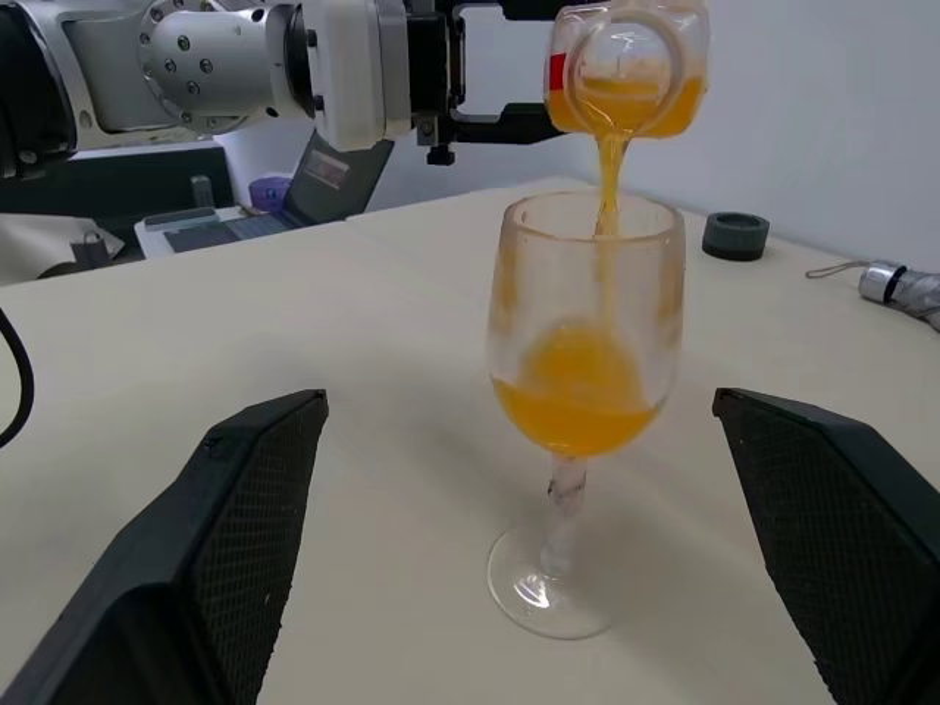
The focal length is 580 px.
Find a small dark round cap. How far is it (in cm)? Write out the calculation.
Position in the image: (733, 232)
Edges: (704, 231), (765, 241)
Size in the image = √((765 - 704)² + (241 - 231)²) = 62 px
Actual size ≈ 6.3 cm
Depth = focal length × actual size / size in the image = 580 × 6.3 / 62 = 58.9 cm
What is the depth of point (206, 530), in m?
0.06
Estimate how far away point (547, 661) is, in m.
0.24
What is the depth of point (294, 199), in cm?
118.3
